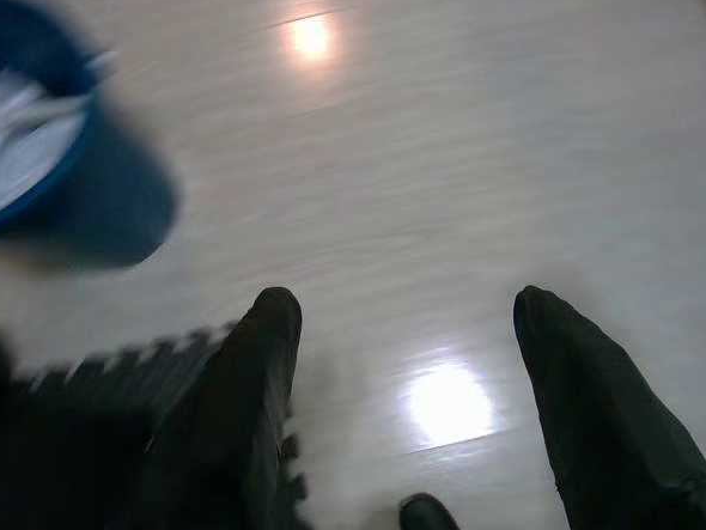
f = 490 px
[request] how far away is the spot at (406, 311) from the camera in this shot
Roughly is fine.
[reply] 0.68 m
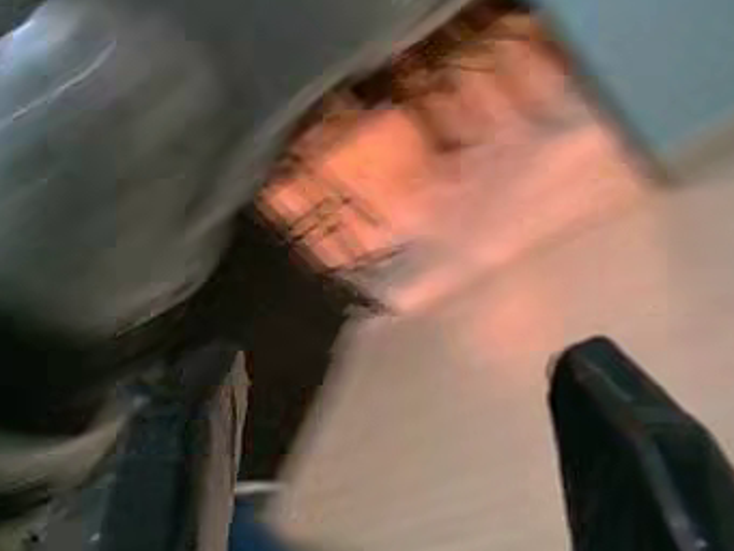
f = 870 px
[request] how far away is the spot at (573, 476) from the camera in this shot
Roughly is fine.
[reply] 0.10 m
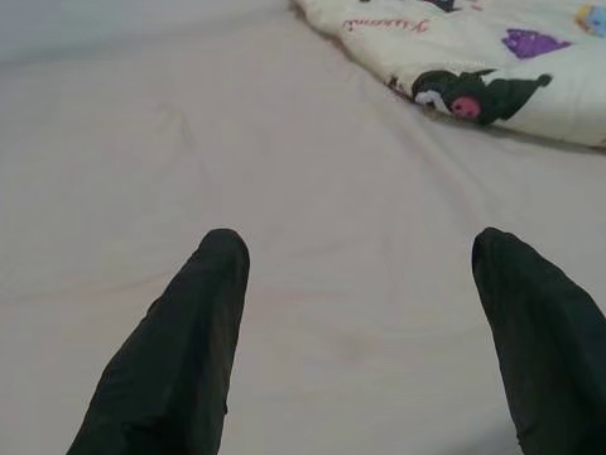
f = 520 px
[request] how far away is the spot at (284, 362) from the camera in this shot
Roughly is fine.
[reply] 0.50 m
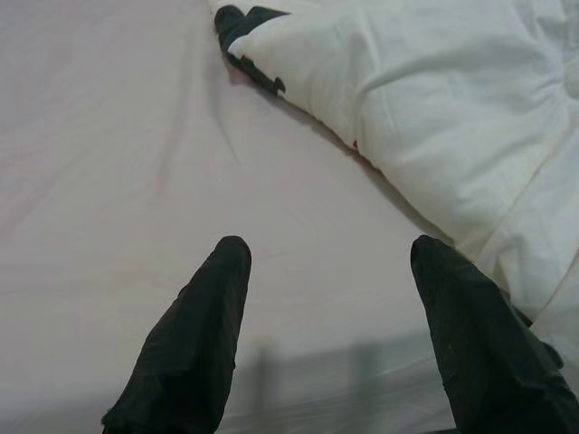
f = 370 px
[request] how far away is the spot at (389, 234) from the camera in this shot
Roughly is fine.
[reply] 0.28 m
